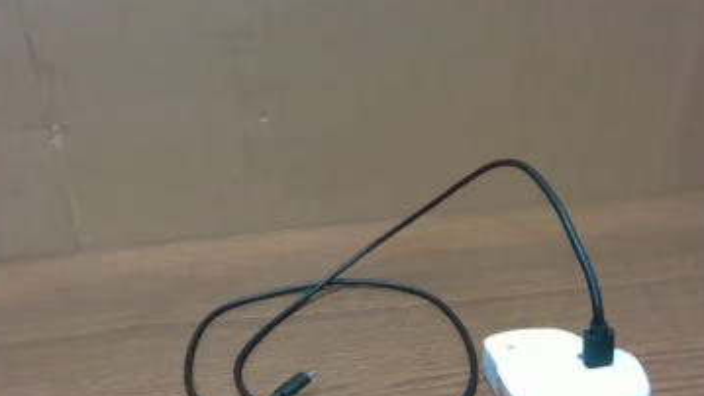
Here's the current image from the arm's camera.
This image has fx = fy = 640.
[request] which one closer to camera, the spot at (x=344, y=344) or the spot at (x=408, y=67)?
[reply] The spot at (x=344, y=344).
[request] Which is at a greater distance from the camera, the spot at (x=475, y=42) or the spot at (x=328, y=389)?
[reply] The spot at (x=475, y=42).
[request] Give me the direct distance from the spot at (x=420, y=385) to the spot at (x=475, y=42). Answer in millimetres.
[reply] 333mm.
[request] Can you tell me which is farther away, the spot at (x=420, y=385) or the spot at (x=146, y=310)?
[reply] The spot at (x=146, y=310).
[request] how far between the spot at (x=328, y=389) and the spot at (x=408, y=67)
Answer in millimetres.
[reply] 318mm.
